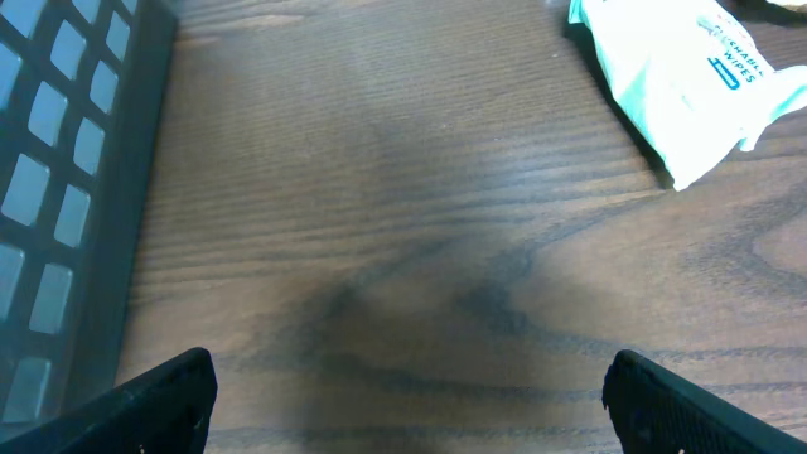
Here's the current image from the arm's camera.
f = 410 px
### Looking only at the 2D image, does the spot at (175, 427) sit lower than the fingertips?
Yes.

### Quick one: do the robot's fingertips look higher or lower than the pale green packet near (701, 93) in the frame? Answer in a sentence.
The robot's fingertips are lower in the frame.

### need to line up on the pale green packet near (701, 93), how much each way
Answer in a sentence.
To point right at the pale green packet near (701, 93), I need to shift 13.5 cm right and 4.6 cm up.

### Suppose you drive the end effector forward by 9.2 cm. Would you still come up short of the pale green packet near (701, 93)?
yes

